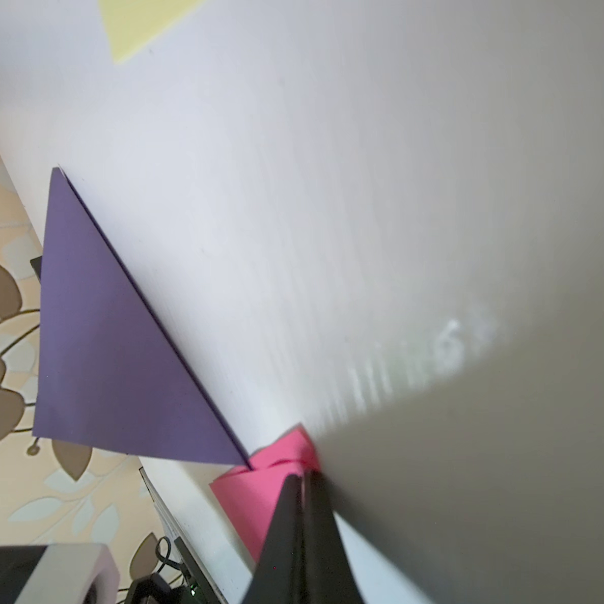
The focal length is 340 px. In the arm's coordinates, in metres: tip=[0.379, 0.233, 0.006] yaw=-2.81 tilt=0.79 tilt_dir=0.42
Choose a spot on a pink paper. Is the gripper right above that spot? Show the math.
Pink paper: at (254, 497)
Where the gripper would land: (306, 490)
Error right in the image ≈ -0.029 m
Error up in the image ≈ -0.037 m
Image right, in the arm's axes = (cos(yaw), sin(yaw)) = (cos(-2.81), sin(-2.81)) = (-0.946, -0.326)
Image up, in the arm's axes = (-sin(yaw), cos(yaw)) = (0.326, -0.946)
Move = error right × image right + error up × image up = -0.029 × (-0.946, -0.326) + (-0.037) × (0.326, -0.946) = (0.015, 0.044) m
Goal = tip + move = (0.379, 0.233) + (0.015, 0.044) = (0.394, 0.277) m
Length of the move = √(0.015² + 0.044²) = 0.046 m
Lined up (within 0.02 m)? 0.046 ≥ 0.02, so no
